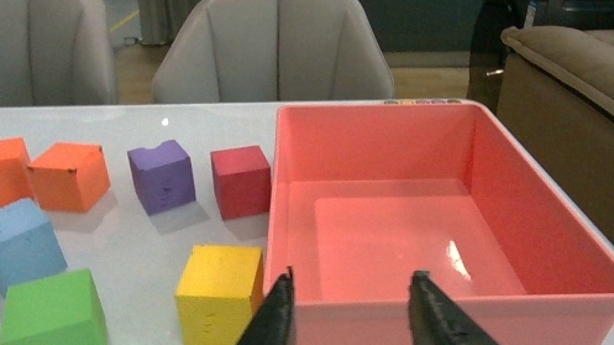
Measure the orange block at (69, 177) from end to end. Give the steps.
Physical size ≈ 8.1 cm
Edge pixels: (69, 144), (69, 210)
Size in the image = 210 - 144 = 66 px
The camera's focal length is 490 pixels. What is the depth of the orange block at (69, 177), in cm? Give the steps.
Depth = focal length × physical size / size in the image = 490 × 8.1 / 66 = 60.1 cm
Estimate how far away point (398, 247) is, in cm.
52.0
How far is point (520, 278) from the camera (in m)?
0.469
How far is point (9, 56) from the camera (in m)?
1.044
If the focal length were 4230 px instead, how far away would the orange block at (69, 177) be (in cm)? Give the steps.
Depth = focal length × physical size / size in the image = 4230 × 8.1 / 66 = 519.1 cm
